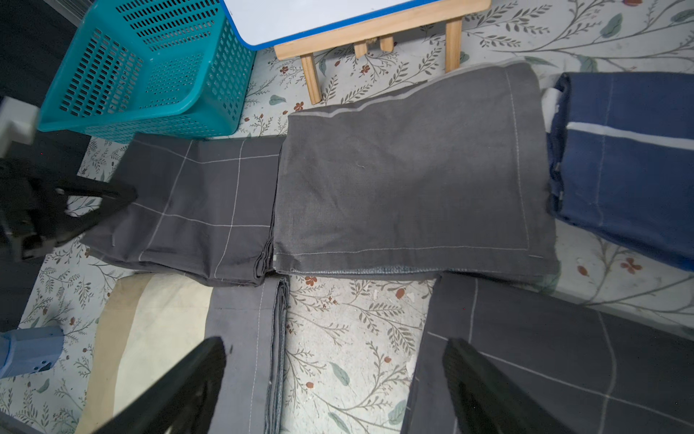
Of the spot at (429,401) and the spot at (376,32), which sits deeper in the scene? the spot at (376,32)
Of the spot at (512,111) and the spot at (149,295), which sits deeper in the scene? the spot at (149,295)
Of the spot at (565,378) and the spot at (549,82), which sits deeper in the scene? the spot at (549,82)
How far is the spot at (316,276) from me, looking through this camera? ~0.271 m
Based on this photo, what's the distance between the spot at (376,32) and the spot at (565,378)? ~0.330 m
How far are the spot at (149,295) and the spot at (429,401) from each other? ~0.363 m
